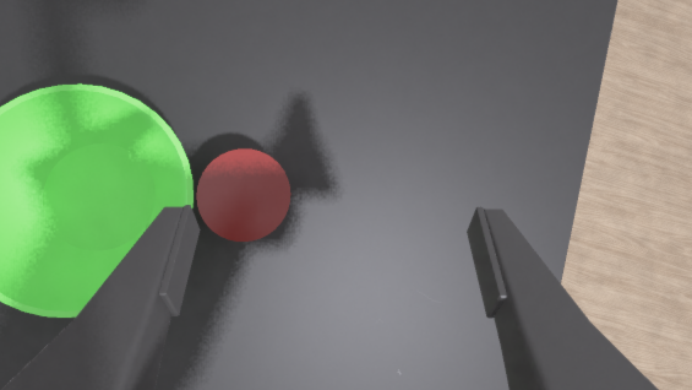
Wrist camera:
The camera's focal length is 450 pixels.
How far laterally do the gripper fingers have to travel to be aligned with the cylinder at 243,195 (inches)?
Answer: 1.9 inches to the left.
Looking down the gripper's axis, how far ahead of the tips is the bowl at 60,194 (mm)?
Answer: 85 millimeters.
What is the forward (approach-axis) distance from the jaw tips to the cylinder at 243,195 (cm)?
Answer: 7.4 centimeters.
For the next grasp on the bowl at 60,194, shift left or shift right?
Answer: Left.
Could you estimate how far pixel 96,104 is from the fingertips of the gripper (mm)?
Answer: 178 millimeters.
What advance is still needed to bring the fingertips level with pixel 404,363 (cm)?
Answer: 2.5 centimeters.
